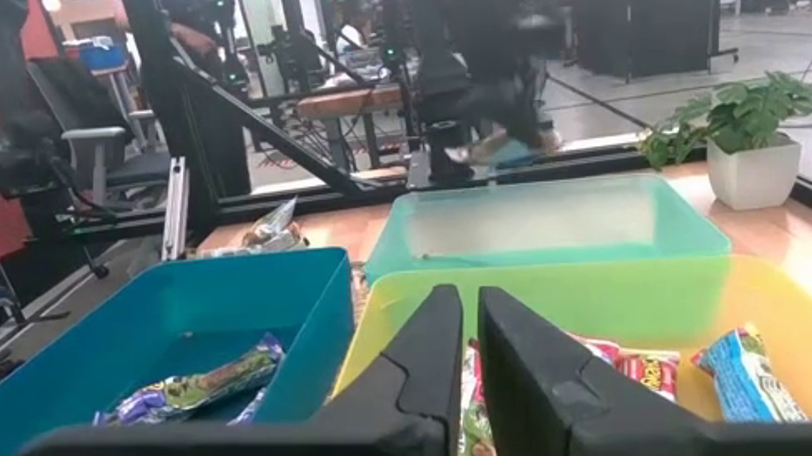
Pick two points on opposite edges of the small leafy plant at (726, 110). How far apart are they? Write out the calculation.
True size ≈ 6.4 cm
Edges: (720, 87), (738, 150)
Size in the image = √((738 − 720)² + (150 − 87)²) = 66 px
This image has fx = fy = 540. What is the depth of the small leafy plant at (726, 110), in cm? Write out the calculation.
Distance from the camera = focal length × true size ÷ size in the image = 540 × 6.4 ÷ 66 = 52.4 cm
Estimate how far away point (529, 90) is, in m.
0.518
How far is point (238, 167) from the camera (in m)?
0.803
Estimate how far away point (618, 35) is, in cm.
422.8
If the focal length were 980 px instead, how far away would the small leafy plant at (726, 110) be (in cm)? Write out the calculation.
Distance from the camera = focal length × true size ÷ size in the image = 980 × 6.4 ÷ 66 = 95.0 cm
